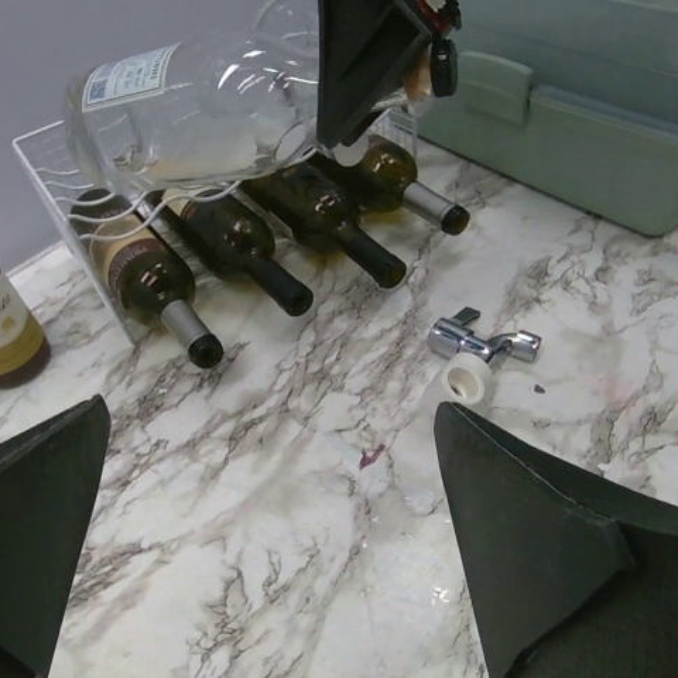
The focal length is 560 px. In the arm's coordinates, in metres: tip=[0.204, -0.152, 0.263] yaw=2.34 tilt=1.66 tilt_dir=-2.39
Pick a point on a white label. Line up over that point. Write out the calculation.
White label: at (132, 78)
Going straight down, the gripper lands at: (357, 676)
Error right in the image ≈ -0.097 m
Error up in the image ≈ 0.276 m
Image right, in the arm's axes = (cos(yaw), sin(yaw)) = (cos(2.34), sin(2.34)) = (-0.696, 0.718)
Image up, in the arm's axes = (-sin(yaw), cos(yaw)) = (-0.718, -0.696)
Move = error right × image right + error up × image up = -0.097 × (-0.696, 0.718) + 0.276 × (-0.718, -0.696) = (-0.131, -0.262) m
Goal = tip + move = (0.204, -0.152) + (-0.131, -0.262) = (0.073, -0.414) m
Length of the move = √((-0.131)² + (-0.262)²) = 0.293 m
Lined up before moving (within 0.02 m)? 0.293 ≥ 0.02, so no
